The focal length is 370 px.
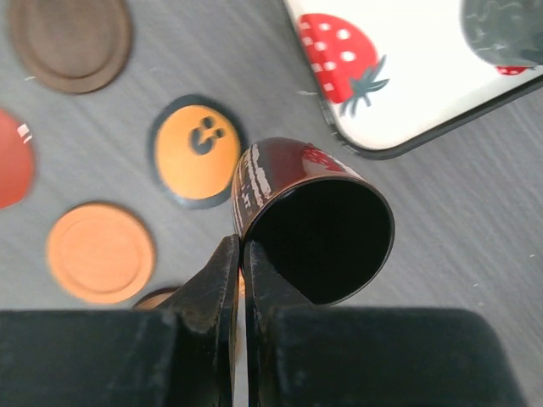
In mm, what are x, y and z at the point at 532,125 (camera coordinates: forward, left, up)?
(326, -222, 67)

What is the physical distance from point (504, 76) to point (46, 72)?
35.9 cm

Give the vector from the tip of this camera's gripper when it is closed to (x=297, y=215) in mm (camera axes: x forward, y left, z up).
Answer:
(34, -25, 11)

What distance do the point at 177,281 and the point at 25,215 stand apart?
0.455ft

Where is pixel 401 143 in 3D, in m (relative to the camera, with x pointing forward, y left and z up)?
(0.306, -0.105, 0.049)

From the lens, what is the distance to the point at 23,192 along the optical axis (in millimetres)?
285

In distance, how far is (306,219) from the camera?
182mm

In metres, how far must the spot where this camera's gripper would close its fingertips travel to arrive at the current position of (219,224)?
0.167

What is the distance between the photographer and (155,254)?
312 mm

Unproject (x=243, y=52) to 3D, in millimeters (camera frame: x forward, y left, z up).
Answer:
(283, 22, 117)

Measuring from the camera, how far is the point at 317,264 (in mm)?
169

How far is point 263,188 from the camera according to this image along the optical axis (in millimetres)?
145

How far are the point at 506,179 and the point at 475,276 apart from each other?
9.4 centimetres

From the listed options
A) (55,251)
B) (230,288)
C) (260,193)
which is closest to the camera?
(230,288)

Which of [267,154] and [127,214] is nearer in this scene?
[267,154]

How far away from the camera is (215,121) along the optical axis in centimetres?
29.1

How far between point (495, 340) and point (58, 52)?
1.034ft

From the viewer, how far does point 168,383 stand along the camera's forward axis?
35 mm

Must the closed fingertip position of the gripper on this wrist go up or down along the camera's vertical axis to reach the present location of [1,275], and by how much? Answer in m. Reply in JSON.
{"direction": "down", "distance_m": 0.045}

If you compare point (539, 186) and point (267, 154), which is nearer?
point (267, 154)

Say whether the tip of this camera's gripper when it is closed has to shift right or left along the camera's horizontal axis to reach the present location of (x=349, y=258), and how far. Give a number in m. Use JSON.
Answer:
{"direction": "right", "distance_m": 0.047}

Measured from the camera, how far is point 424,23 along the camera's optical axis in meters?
0.292

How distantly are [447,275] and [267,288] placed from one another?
0.311m

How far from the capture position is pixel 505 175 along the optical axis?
33.4cm

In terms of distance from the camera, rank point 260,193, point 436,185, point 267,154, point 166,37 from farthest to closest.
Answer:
point 436,185
point 166,37
point 267,154
point 260,193

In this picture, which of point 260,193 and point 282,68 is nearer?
point 260,193

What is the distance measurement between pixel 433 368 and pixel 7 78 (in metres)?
0.337
